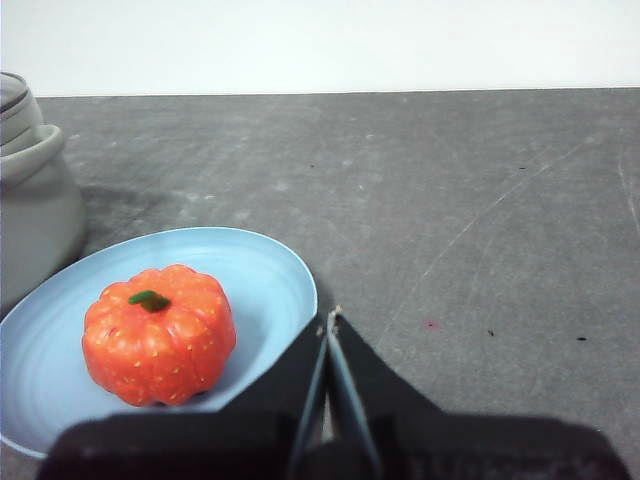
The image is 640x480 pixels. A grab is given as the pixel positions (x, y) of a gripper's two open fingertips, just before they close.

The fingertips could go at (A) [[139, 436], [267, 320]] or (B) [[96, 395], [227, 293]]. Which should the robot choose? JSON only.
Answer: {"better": "B", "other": "slips"}

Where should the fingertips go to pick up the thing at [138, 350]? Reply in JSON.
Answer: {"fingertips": [[76, 371], [237, 304]]}

